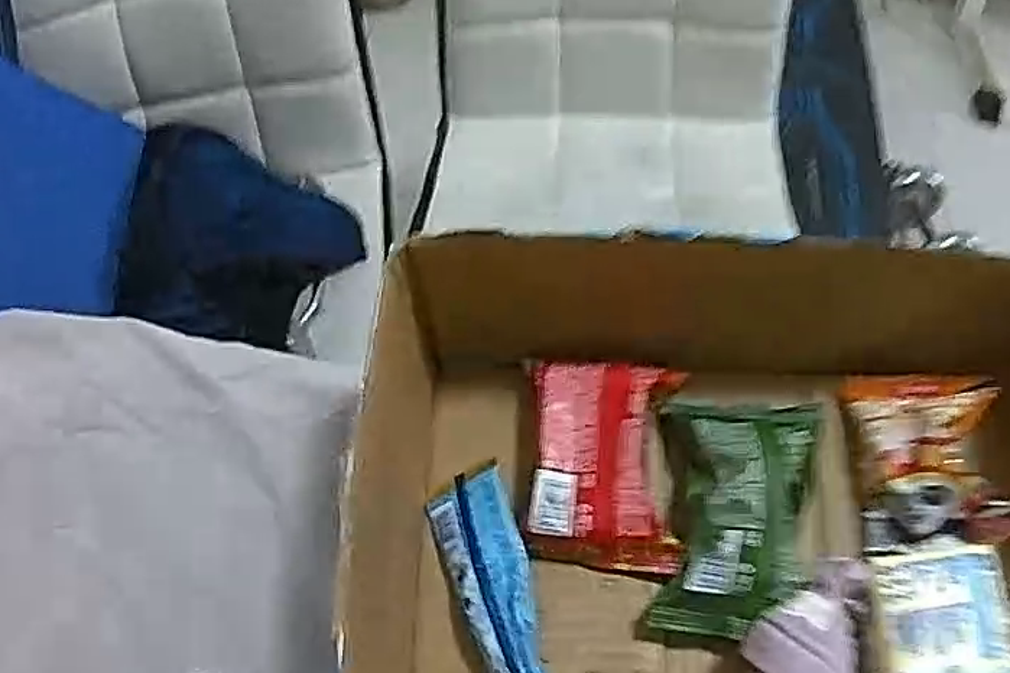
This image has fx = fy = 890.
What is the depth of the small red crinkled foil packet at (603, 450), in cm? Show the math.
Physical size ~ 9.8 cm
Opposite edges: (600, 567), (607, 362)
Apparent size = sqrt((607 - 600)**2 + (567 - 362)**2) = 205 px
Distance = focal length * physical size / apparent size = 890 * 9.8 / 205 = 42.5 cm
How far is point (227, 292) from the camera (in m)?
0.80
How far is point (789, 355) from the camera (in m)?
0.46
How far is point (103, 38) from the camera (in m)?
0.75
